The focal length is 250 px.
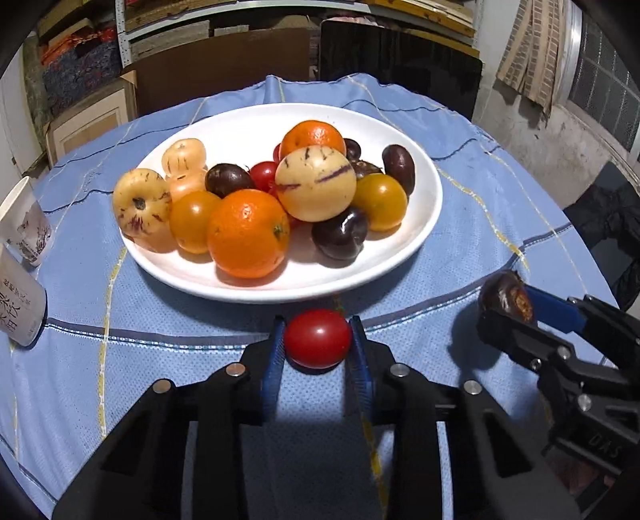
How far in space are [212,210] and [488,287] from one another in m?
0.153

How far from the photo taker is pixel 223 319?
0.130m

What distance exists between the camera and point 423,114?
1.133 ft

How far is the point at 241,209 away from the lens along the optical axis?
4.28 inches

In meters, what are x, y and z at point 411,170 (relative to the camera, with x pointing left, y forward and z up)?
(-0.066, 0.154, 0.065)

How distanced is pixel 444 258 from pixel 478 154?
178 millimetres

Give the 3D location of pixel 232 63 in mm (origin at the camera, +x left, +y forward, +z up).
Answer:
(375, 777, 896)

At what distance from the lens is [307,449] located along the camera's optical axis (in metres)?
0.093

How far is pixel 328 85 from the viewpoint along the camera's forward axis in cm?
40.3

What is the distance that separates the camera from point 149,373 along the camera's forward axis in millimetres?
106

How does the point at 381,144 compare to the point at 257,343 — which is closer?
the point at 257,343

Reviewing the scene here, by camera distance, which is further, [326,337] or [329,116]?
[329,116]

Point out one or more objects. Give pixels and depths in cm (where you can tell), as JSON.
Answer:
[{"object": "drink can", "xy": [15, 303]}, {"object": "small red tomato", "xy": [317, 337], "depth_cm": 10.3}, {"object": "paper cup", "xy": [21, 224]}, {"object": "white plate", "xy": [431, 191], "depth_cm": 15.8}]

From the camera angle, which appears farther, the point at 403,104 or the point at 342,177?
the point at 403,104

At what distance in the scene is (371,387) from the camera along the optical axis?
74mm

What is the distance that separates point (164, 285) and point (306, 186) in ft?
0.370

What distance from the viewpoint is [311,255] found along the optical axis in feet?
0.492

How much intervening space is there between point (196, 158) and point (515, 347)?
0.250 meters
